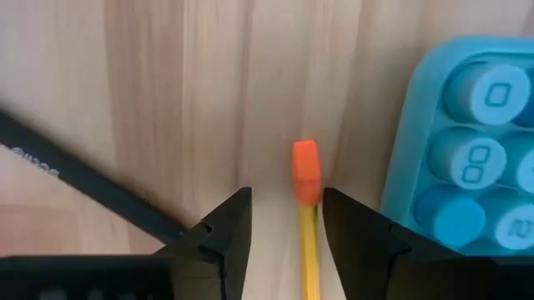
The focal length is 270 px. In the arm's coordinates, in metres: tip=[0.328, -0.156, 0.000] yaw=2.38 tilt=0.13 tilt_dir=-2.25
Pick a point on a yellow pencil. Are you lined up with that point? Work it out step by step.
Yellow pencil: at (309, 242)
Where the gripper would land: (289, 194)
Offset right in the image ≈ 0.009 m
Offset up in the image ≈ -0.021 m
Image right, in the arm's axes = (cos(yaw), sin(yaw)) = (cos(2.38), sin(2.38)) = (-0.724, 0.690)
Image up, in the arm's axes = (-sin(yaw), cos(yaw)) = (-0.690, -0.724)
Move = offset right × image right + offset up × image up = 0.009 × (-0.724, 0.690) + (-0.021) × (-0.690, -0.724) = (0.008, 0.021) m
Goal = tip + move = (0.328, -0.156) + (0.008, 0.021) = (0.336, -0.135) m
Length of the move = √(0.008² + 0.021²) = 0.022 m
Lined up (within 0.02 m)? 0.022 ≥ 0.02, so no
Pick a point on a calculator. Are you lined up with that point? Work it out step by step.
Calculator: at (467, 142)
Where the gripper would land: (289, 194)
Offset right in the image ≈ 0.050 m
Offset up in the image ≈ 0.029 m
Image right, in the arm's axes = (cos(yaw), sin(yaw)) = (cos(2.38), sin(2.38)) = (-0.724, 0.690)
Image up, in the arm's axes = (-sin(yaw), cos(yaw)) = (-0.690, -0.724)
Move = offset right × image right + offset up × image up = 0.050 × (-0.724, 0.690) + 0.029 × (-0.690, -0.724) = (-0.056, 0.014) m
Goal = tip + move = (0.328, -0.156) + (-0.056, 0.014) = (0.272, -0.142) m
Length of the move = √((-0.056)² + 0.014²) = 0.058 m
Lined up (within 0.02 m)? 0.058 ≥ 0.02, so no
